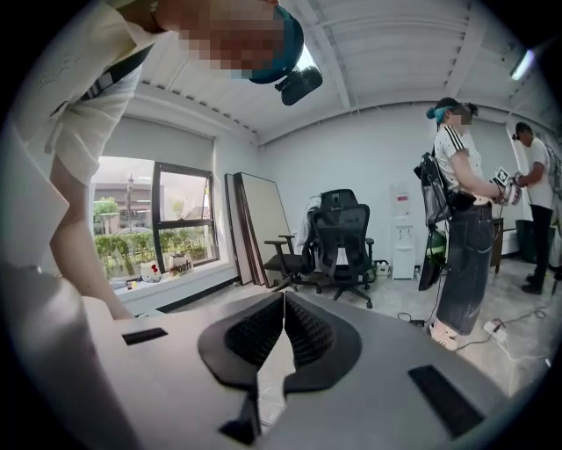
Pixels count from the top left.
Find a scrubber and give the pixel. scrubber not found
Distance from the spot at pixel (262, 117) to the spot at pixel (176, 305)? Measure in cm. Write numbers in words. three hundred seventy-five centimetres
Depth-wise, the spot at pixel (363, 261) or the spot at pixel (278, 155): which comes first? the spot at pixel (363, 261)
